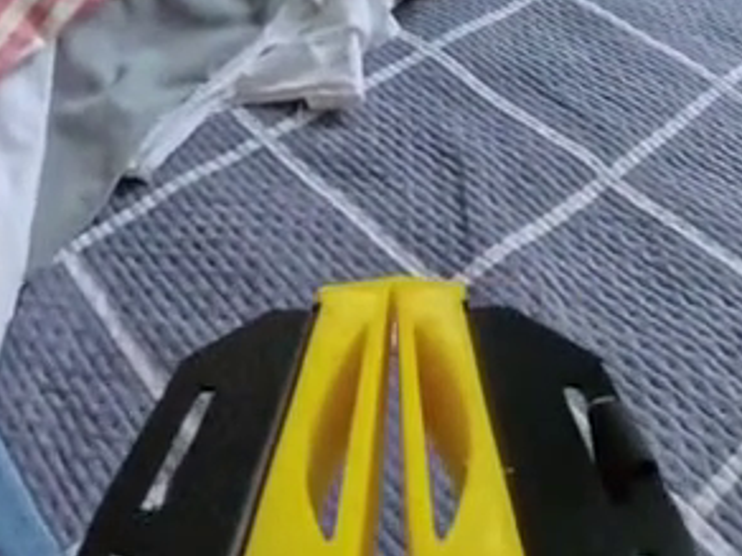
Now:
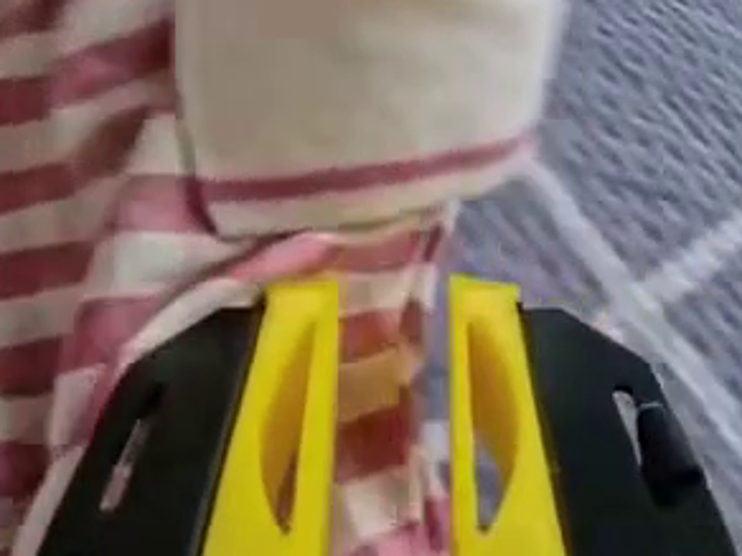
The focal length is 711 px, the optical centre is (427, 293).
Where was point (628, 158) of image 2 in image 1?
out of view
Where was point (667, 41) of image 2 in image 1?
out of view
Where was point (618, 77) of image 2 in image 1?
out of view
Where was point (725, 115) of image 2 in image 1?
out of view
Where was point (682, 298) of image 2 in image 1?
out of view
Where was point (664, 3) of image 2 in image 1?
out of view
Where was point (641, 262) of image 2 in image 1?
out of view
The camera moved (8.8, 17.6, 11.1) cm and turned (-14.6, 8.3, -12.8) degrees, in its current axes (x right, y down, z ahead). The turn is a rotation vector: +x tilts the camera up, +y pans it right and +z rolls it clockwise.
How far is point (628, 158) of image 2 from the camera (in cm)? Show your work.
Match in image 1: out of view, so can't triangulate
Depth by eye ≈ 22.2 cm
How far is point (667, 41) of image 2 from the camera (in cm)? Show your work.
Match in image 1: out of view, so can't triangulate
Depth by eye ≈ 24.6 cm
